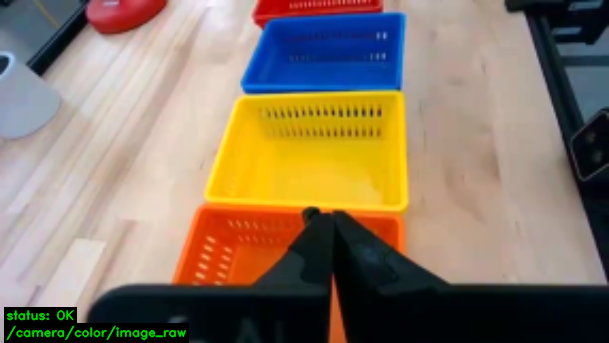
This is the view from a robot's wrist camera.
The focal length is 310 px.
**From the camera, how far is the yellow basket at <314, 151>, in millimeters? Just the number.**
329

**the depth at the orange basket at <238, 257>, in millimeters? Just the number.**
278

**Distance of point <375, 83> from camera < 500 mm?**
yes

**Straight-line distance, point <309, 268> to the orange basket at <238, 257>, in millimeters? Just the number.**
229

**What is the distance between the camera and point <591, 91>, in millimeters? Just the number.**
330

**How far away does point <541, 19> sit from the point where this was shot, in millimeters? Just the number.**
411

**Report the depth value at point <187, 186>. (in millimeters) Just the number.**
336

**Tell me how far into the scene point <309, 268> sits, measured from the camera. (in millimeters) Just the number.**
65

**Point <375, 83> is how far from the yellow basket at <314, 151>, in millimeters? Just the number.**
118

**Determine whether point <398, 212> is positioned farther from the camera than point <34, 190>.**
no

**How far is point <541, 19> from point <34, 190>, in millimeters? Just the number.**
689

